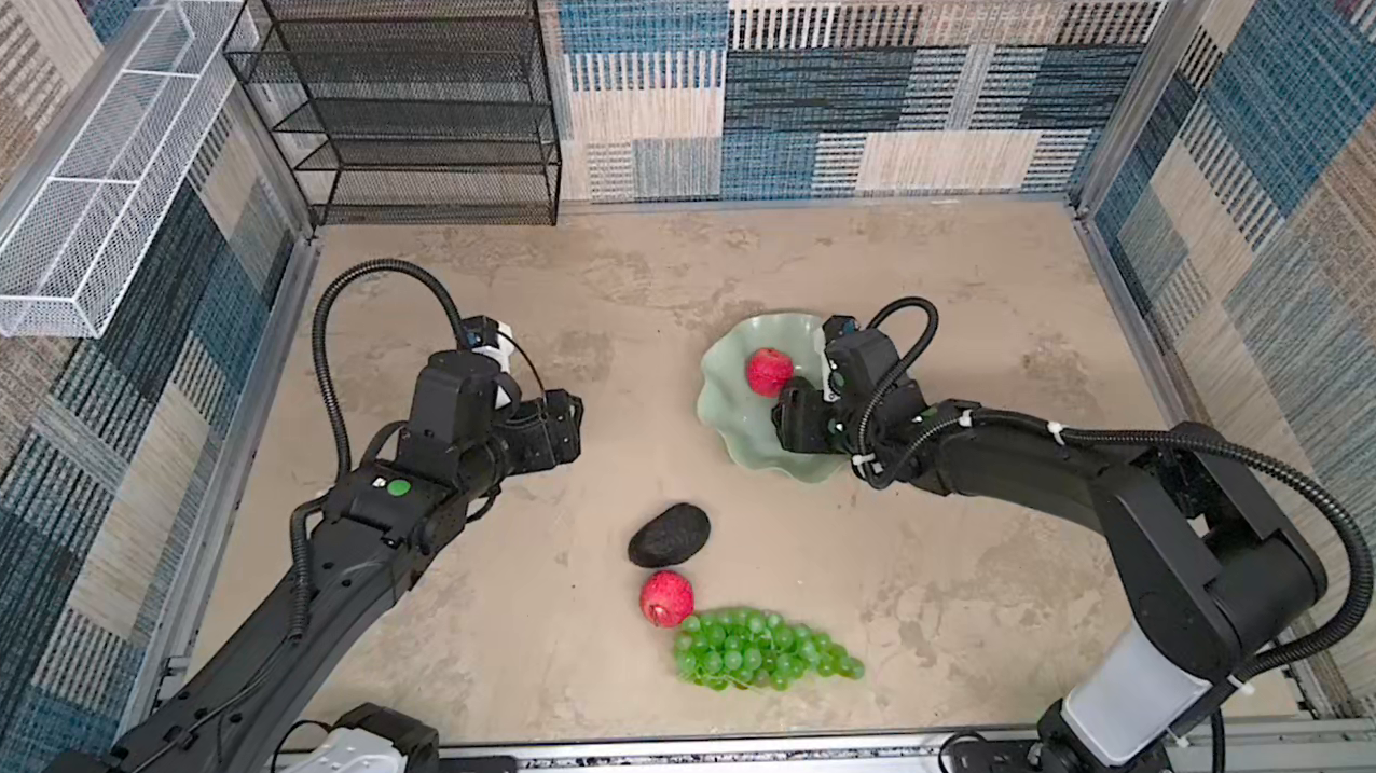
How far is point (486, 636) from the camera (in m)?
0.853
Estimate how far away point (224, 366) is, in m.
1.052
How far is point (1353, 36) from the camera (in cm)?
78.2
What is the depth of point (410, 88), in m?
1.114
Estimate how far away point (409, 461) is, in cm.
62.1
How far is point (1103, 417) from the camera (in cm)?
100.7
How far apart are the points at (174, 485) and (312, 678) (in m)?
0.569
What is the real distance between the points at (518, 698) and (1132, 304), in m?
0.964
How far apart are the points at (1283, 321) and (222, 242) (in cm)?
125.9
